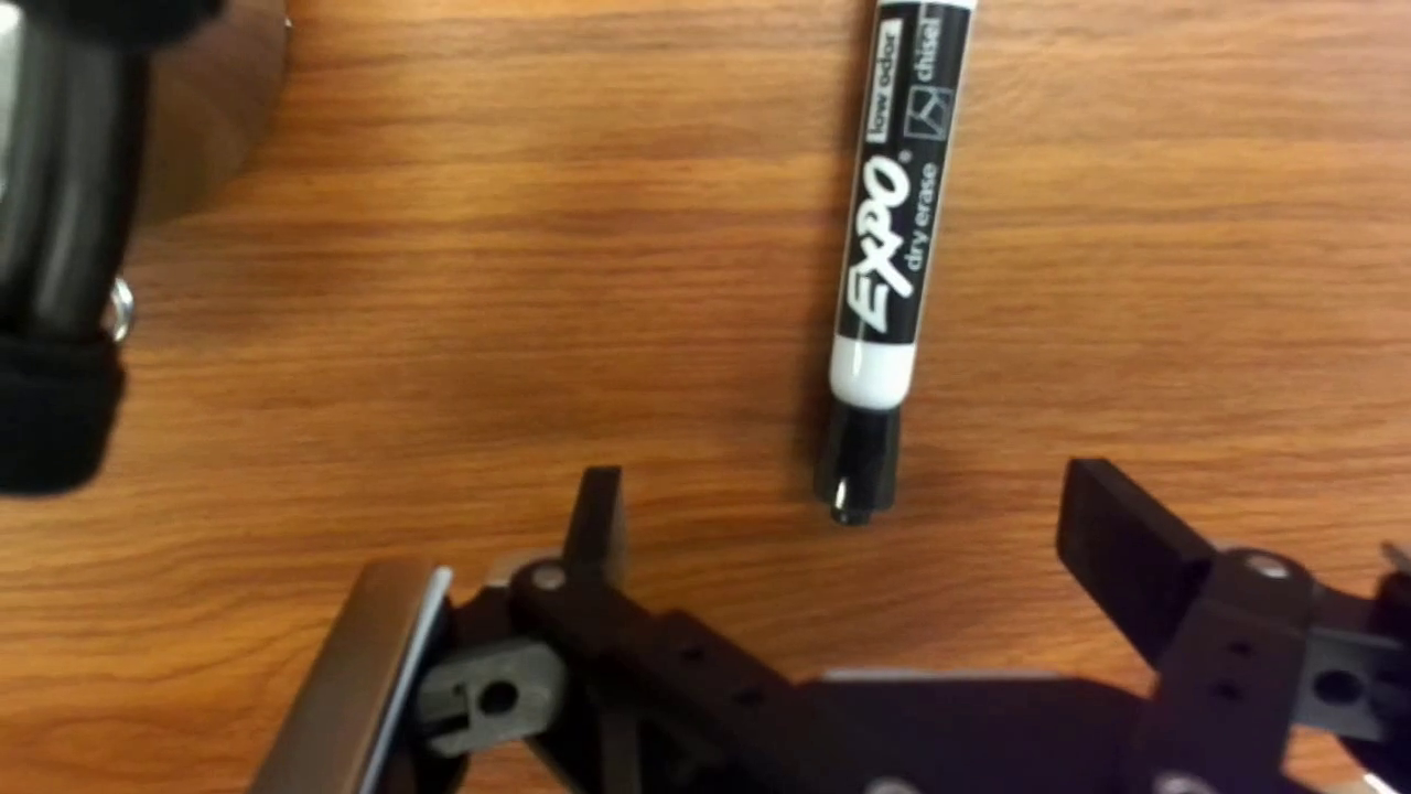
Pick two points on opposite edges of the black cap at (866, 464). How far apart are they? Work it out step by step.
True size ≈ 1.9 cm
Edges: (819, 460), (896, 467)
Size in pixels = sqrt((896 - 819)^2 + (467 - 460)^2) = 77 px
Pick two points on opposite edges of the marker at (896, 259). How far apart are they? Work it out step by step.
True size ≈ 1.9 cm
Edges: (846, 252), (931, 265)
Size in pixels = sqrt((931 - 846)^2 + (265 - 252)^2) = 86 px
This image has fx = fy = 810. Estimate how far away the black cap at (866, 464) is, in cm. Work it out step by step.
Depth = focal length * true size / size in pixels = 810 * 1.9 / 77 = 20.0 cm
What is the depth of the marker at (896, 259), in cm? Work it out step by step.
Depth = focal length * true size / size in pixels = 810 * 1.9 / 86 = 17.9 cm
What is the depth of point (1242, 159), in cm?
18.9
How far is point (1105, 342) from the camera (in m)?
0.202
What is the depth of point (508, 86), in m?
0.175
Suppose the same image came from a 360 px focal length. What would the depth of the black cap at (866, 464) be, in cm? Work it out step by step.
Depth = focal length * true size / size in pixels = 360 * 1.9 / 77 = 8.9 cm
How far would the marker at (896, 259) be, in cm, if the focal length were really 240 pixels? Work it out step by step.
Depth = focal length * true size / size in pixels = 240 * 1.9 / 86 = 5.3 cm
